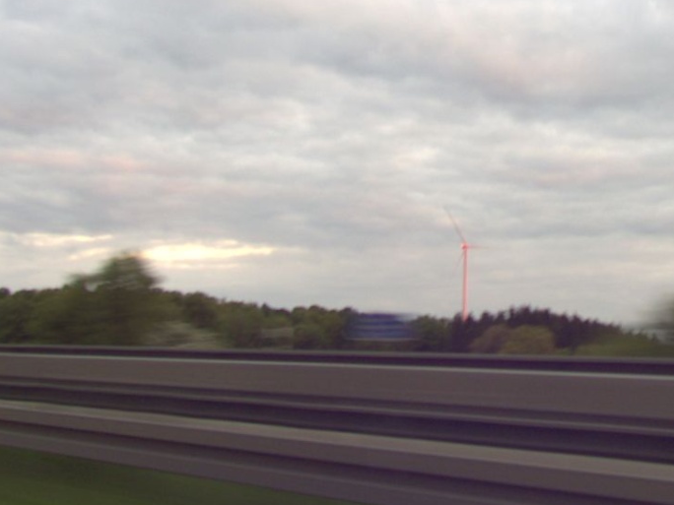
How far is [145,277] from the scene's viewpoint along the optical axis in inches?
1672

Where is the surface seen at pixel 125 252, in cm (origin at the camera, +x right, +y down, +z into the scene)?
(-856, 6, 4225)

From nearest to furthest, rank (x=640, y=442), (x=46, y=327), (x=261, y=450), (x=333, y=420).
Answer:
1. (x=640, y=442)
2. (x=333, y=420)
3. (x=261, y=450)
4. (x=46, y=327)

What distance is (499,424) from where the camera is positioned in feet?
23.3

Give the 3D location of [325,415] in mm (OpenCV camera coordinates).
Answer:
(-89, 1402, 8675)

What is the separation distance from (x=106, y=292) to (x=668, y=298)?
85.7 feet

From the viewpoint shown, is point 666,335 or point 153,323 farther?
point 153,323

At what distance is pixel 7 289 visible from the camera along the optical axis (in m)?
28.8

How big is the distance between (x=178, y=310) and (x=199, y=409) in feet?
110

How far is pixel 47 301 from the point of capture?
4178cm

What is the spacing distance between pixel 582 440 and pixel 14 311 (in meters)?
24.7

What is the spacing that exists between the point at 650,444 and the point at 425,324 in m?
21.6

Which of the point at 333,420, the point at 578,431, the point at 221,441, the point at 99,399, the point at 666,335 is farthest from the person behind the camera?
the point at 666,335

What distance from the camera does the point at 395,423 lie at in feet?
26.5

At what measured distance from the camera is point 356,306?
2760cm

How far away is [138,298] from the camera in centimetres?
4131

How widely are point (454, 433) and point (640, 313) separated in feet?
52.5

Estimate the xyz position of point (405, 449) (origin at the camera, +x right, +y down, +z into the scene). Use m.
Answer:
(0.84, 2.31, 11.75)

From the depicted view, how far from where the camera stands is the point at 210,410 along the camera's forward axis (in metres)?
9.92

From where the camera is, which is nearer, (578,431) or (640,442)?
(640,442)

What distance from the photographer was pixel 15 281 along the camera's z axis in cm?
2926

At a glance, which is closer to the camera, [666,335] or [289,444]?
[289,444]

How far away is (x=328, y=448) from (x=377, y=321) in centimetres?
1552
